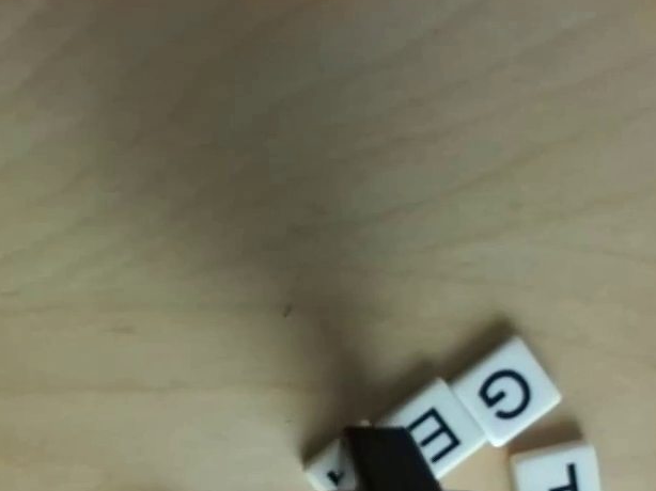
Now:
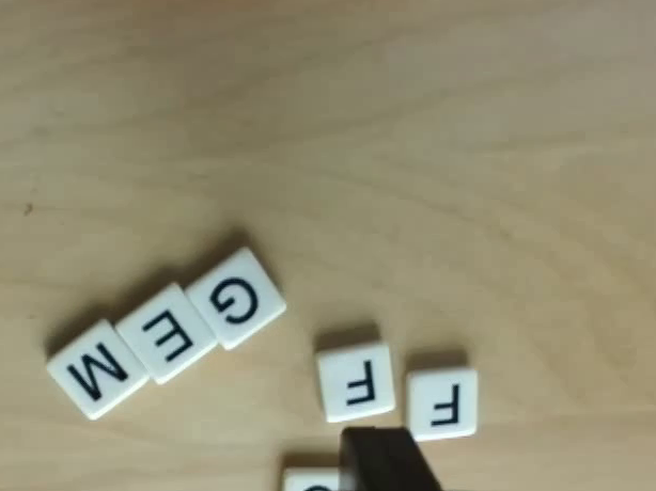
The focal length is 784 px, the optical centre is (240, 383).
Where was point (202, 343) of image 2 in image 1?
[470, 441]
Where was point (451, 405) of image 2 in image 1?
out of view
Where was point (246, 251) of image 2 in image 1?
[517, 340]
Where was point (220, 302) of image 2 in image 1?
[490, 396]
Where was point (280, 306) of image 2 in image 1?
[554, 398]
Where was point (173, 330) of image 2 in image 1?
[439, 429]
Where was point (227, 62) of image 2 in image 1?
[495, 144]
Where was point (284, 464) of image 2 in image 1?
out of view
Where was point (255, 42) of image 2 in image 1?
[525, 120]
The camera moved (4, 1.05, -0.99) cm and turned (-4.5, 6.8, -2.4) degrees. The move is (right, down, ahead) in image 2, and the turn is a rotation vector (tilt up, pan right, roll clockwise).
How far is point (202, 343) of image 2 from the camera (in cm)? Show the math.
Match in image 1: (470, 441)
Lens distortion: small
With the camera's turn undone = (470, 441) rotated by (4.5, -6.8, 2.4) degrees = (370, 386)
Parallax in x = 370 - 202 = 168 px
Pixels from centre = 370 - 240 = 130 px
Depth = (focal length · move right - pixels from centre · move ahead) / parallax = (784 · 4 - 130 · (-0.99)) / 168 = (3136 - (-128.7)) / 168 = 3264.7 / 168 = 19.4 cm
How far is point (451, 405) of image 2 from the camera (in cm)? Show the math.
Match in image 1: out of view, so can't triangulate
Depth by eye ≈ 20.8 cm
